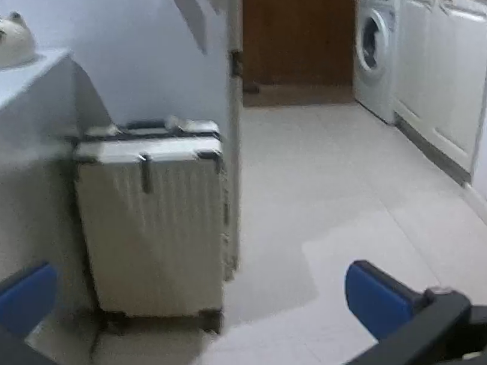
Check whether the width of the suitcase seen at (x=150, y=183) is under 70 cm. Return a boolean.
true

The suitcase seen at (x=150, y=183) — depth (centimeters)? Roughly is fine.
101 cm

